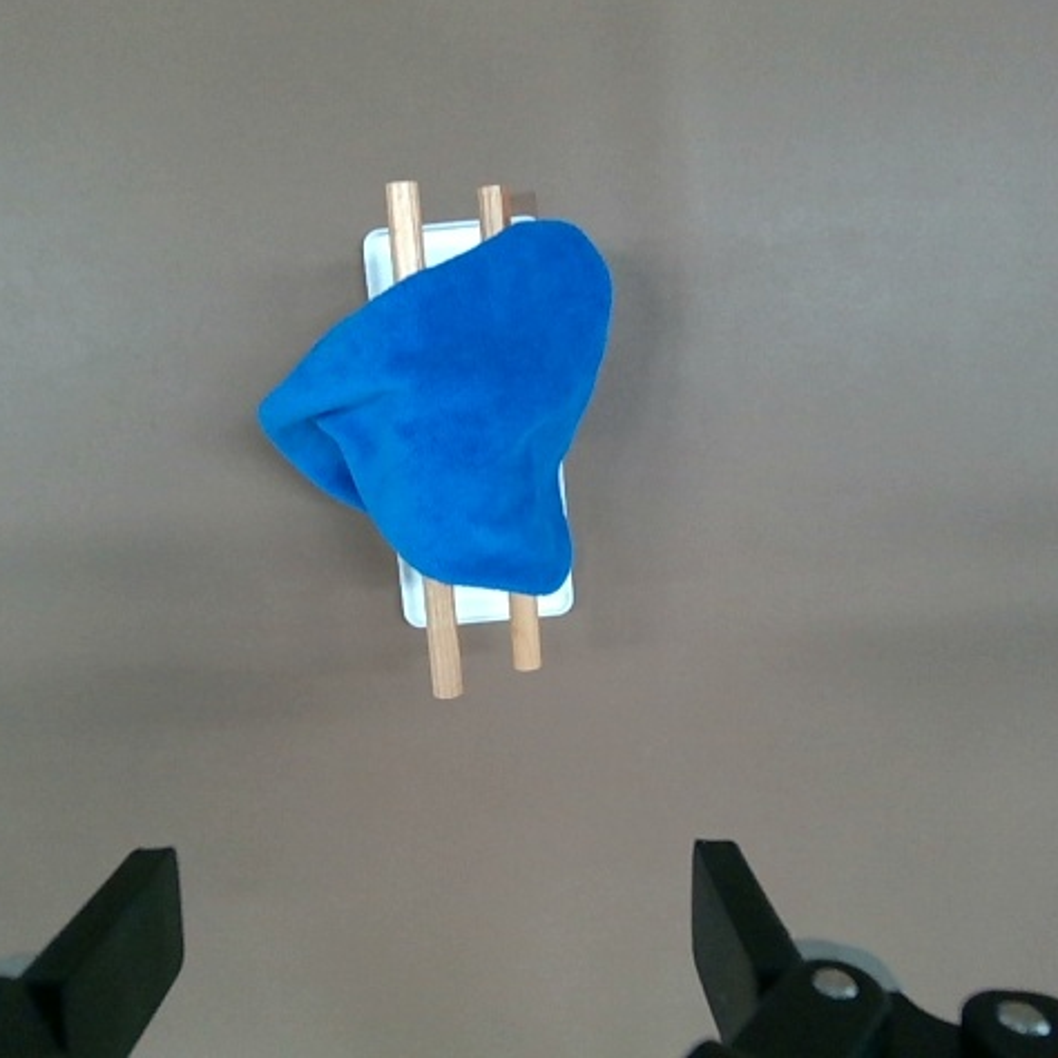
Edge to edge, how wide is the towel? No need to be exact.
146 mm

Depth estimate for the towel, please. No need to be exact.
384 mm

